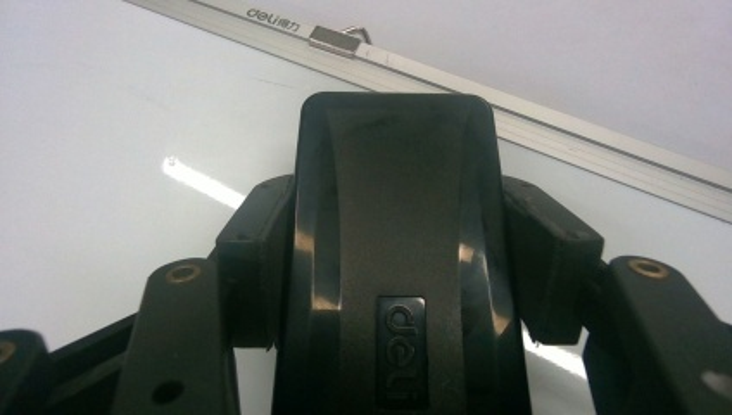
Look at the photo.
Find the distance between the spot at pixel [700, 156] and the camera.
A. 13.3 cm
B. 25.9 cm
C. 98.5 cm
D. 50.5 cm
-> A.
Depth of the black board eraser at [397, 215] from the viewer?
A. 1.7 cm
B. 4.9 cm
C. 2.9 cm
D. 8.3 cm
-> D.
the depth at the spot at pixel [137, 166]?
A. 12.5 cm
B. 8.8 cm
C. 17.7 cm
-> A.
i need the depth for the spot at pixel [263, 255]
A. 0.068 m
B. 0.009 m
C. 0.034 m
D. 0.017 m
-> A.
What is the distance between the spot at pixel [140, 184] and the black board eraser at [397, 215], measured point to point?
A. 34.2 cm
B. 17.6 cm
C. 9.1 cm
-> C.
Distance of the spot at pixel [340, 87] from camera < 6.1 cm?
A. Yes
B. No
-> B.
